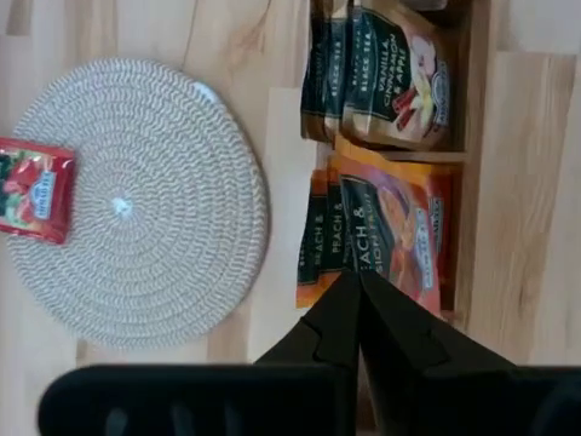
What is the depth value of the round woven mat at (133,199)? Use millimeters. 269 mm from the camera.
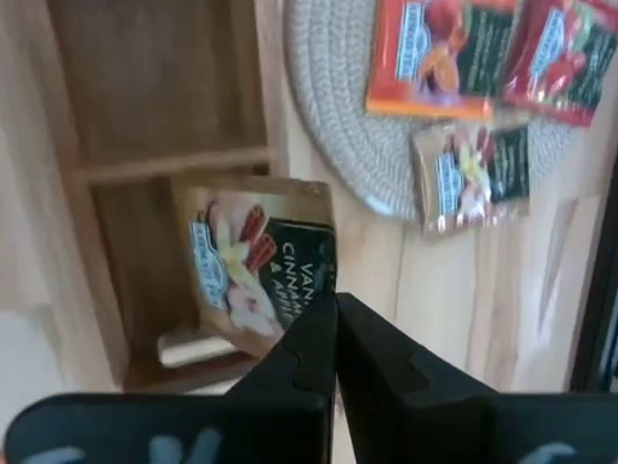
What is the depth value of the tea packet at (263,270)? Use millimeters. 125 mm from the camera.
